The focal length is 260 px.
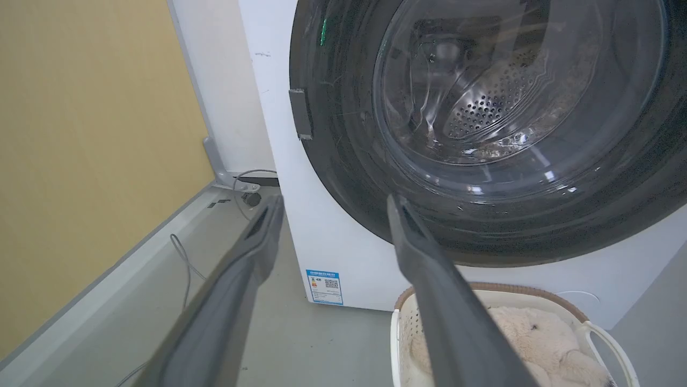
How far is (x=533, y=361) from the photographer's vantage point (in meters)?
0.359

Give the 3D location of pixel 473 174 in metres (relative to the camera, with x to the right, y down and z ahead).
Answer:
(0.195, -0.016, 0.388)

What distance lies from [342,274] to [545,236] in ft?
1.120

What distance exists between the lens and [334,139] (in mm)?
339

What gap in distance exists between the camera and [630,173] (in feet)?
0.956

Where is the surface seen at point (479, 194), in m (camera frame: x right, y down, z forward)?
(0.201, 0.012, 0.384)

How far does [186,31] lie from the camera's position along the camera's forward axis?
847mm

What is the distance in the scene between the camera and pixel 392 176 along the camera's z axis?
1.232 ft

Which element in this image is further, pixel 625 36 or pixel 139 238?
pixel 139 238

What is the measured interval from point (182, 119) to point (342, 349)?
86.4 centimetres

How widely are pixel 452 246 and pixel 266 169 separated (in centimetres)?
86.1

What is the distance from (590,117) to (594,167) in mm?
62

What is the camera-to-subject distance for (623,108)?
0.288m

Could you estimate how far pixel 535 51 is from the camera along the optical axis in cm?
30.0

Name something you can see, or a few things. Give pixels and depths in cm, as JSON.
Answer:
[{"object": "pale grey ledge", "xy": [108, 291], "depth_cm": 69.7}, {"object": "mustard-yellow wall", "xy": [80, 135], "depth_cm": 60.3}]

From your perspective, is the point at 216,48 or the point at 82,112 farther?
the point at 216,48

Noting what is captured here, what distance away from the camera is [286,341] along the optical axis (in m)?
0.563

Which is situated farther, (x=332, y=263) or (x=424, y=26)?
(x=332, y=263)
